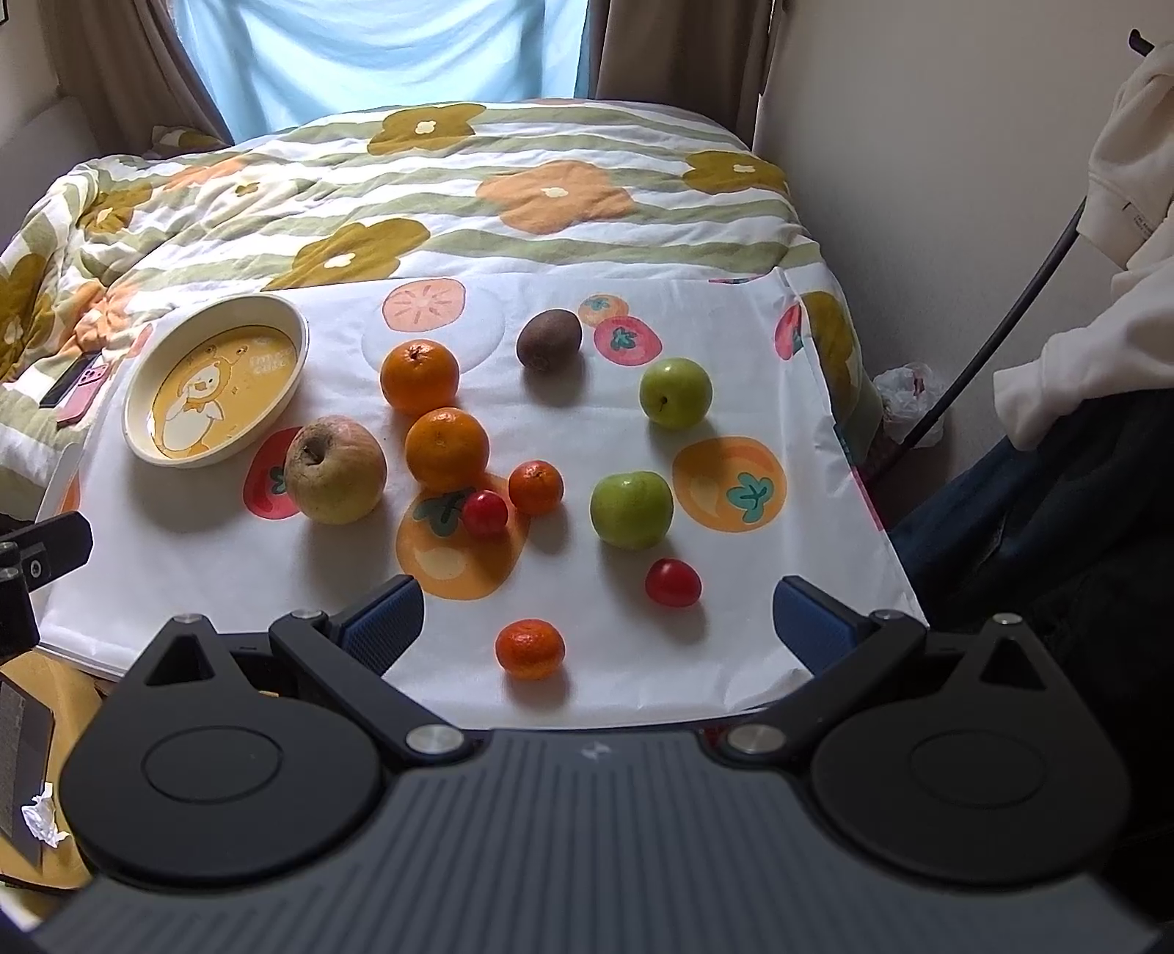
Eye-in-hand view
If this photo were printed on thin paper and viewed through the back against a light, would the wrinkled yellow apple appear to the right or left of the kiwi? right
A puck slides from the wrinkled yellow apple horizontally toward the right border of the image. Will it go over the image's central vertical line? yes
